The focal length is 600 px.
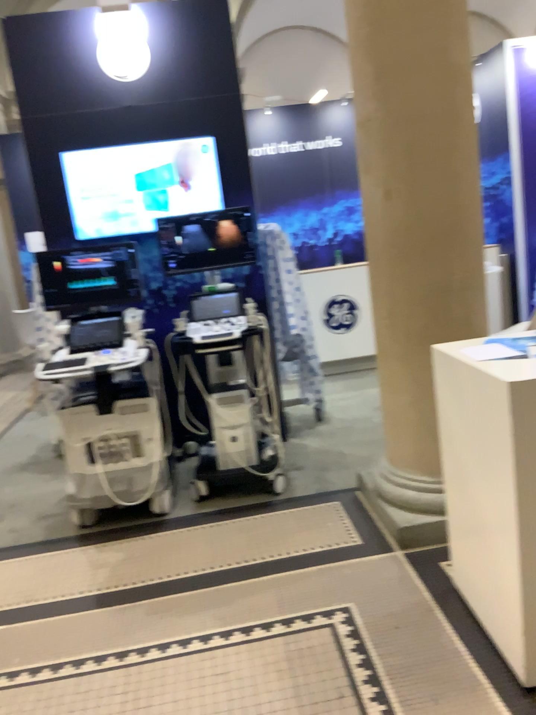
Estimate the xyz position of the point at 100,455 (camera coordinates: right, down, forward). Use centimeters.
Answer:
(-95, 61, 344)

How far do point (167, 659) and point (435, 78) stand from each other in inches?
99.7

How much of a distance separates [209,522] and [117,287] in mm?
1413

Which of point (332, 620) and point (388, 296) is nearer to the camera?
point (332, 620)

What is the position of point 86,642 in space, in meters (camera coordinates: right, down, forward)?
(-0.70, 1.13, 2.32)

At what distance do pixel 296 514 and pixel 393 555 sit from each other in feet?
2.27

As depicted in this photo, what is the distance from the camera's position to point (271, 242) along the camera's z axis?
13.8ft

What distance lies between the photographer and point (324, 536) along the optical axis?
296 cm

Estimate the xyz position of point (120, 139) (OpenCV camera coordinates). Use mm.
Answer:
(-953, -1363, 3891)

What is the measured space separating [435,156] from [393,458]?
141cm

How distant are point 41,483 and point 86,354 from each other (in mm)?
1396

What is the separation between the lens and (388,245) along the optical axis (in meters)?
2.68

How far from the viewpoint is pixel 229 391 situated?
366 cm

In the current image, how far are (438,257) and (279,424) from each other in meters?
2.12

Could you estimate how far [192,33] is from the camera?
3.83 metres

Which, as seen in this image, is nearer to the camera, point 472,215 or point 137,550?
point 472,215

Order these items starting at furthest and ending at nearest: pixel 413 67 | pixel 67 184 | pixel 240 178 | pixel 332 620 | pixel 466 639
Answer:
pixel 240 178, pixel 67 184, pixel 413 67, pixel 332 620, pixel 466 639

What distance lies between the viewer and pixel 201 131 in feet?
12.9

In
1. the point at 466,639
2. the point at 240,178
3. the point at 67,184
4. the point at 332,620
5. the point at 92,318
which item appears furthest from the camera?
the point at 240,178

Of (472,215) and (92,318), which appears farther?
(92,318)

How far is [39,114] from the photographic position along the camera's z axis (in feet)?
12.4

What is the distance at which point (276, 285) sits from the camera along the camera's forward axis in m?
4.25

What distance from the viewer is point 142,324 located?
3479 mm
